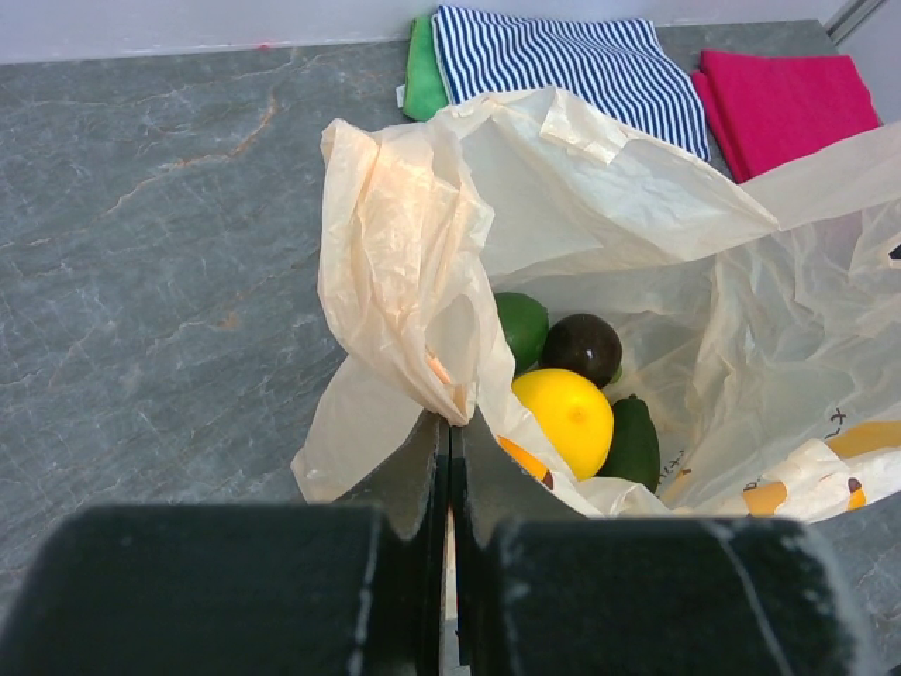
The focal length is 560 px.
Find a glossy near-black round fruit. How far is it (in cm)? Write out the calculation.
Position in the image: (583, 344)
Edges: (548, 334), (619, 359)
Size in the image = sqrt((619 - 548)^2 + (359 - 334)^2) = 75 px
Actual size ≈ 4.8 cm
Distance = focal length * actual size / size in the image = 560 * 4.8 / 75 = 35.8 cm
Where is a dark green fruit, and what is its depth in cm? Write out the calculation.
Position in the image: (524, 316)
Edges: (516, 293), (536, 359)
Size in the image = sqrt((536 - 516)^2 + (359 - 293)^2) = 69 px
Actual size ≈ 4.5 cm
Distance = focal length * actual size / size in the image = 560 * 4.5 / 69 = 36.5 cm
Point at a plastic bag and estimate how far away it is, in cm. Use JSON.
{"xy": [749, 299], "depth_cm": 30.2}
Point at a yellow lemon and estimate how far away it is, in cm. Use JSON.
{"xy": [570, 409], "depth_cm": 32.1}
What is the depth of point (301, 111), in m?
0.505
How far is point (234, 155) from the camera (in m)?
0.474
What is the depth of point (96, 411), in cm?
38.3
